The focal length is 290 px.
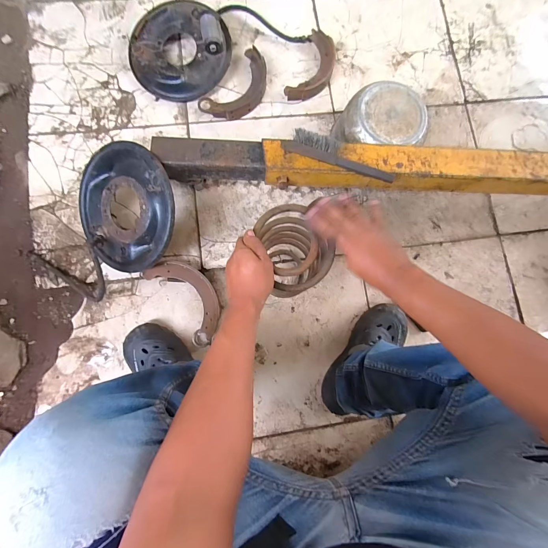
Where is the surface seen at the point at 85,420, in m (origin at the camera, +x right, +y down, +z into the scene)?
(-0.163, 0.127, 0.249)

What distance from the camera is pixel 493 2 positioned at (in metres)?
0.872

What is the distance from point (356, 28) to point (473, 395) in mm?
987

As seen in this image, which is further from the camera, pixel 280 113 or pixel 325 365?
pixel 280 113

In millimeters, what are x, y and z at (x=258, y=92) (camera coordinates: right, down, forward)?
(-41, -478, 757)

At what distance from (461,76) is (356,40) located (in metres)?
0.325

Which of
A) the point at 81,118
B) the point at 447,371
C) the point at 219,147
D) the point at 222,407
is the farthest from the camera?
the point at 81,118

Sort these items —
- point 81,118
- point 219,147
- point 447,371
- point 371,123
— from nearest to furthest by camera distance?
point 447,371 < point 219,147 < point 371,123 < point 81,118

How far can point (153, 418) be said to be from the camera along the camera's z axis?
293 mm

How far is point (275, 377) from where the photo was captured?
689 mm

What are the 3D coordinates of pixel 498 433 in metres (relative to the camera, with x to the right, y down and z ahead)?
(0.239, 0.170, 0.307)

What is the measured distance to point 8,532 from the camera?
20.2 centimetres

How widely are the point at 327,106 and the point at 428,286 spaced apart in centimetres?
66.1

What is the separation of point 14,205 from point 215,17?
0.690 meters

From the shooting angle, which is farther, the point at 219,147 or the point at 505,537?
the point at 219,147

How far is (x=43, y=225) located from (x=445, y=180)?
0.943 meters

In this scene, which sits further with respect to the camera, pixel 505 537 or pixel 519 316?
pixel 519 316

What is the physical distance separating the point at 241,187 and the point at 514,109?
0.833 m

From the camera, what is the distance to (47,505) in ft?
0.673

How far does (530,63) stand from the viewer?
33.49 inches

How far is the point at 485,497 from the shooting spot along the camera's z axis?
298 millimetres

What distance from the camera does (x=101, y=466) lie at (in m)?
0.228

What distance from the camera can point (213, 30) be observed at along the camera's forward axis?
2.332 ft
